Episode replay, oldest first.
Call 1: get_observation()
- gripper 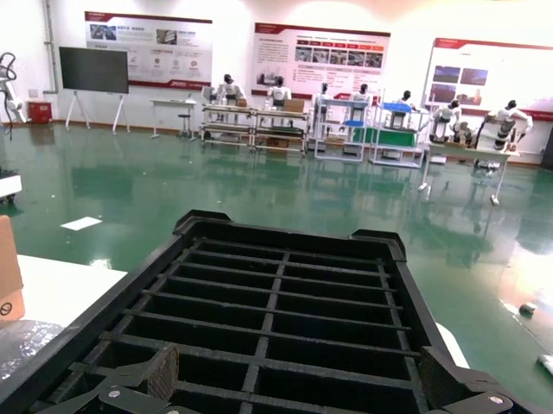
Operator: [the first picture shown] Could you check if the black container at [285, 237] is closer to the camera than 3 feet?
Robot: yep
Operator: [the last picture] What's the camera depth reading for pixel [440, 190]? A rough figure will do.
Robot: 16 feet
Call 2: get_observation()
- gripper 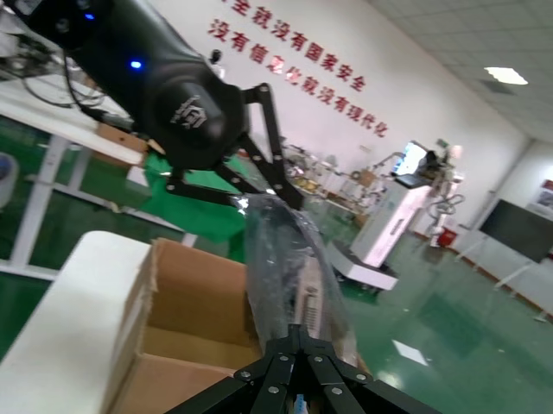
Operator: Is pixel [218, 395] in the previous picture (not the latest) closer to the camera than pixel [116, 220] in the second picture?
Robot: yep
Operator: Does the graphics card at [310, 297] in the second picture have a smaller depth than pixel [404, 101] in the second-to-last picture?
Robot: yep
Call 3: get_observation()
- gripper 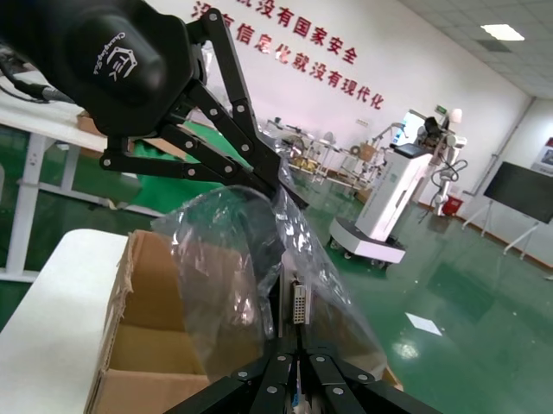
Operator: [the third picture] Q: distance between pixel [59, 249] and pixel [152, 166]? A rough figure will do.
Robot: 2 feet
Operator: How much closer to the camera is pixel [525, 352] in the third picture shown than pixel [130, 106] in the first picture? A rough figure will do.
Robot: 12 feet
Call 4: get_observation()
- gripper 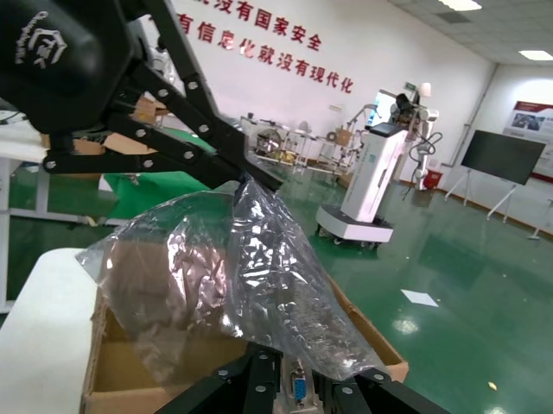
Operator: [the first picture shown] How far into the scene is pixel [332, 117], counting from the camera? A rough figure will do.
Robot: 20 feet
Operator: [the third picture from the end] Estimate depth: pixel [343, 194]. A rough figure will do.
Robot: 19 feet
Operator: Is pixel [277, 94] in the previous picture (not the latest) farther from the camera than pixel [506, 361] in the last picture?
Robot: yep
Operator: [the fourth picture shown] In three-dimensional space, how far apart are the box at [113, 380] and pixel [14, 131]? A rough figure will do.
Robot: 4 feet
